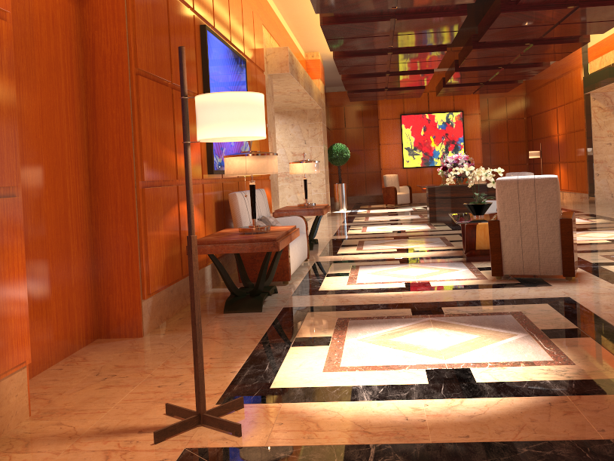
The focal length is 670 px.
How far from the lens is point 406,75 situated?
15.3m

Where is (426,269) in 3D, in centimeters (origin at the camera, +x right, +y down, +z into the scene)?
(128, 42, 714)

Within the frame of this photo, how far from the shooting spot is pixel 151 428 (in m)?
3.02

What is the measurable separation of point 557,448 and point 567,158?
56.0ft

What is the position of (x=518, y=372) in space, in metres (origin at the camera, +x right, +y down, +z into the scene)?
(1.09, 0.73, 3.48)

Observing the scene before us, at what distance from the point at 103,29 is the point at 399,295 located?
318 cm

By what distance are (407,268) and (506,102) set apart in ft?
56.7

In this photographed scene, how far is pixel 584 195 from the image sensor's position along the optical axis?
56.0 feet

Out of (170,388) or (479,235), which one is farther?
(479,235)

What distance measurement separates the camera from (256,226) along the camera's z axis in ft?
18.6

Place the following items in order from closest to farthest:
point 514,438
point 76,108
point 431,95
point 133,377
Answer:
point 514,438 → point 133,377 → point 76,108 → point 431,95

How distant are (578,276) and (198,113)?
15.1 feet

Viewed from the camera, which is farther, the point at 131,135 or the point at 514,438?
the point at 131,135

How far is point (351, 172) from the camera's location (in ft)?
77.6

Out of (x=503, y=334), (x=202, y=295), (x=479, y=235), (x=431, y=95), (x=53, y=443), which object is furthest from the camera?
(x=431, y=95)

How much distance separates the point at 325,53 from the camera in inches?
664

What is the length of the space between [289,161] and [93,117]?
40.4 feet

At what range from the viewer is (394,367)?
12.1ft

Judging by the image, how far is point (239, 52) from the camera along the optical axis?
834cm

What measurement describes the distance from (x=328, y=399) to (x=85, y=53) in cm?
297

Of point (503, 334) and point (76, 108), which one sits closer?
point (503, 334)

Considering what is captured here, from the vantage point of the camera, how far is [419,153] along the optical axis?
69.3 feet

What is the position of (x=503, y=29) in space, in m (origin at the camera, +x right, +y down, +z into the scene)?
(3.21, -3.27, 10.61)
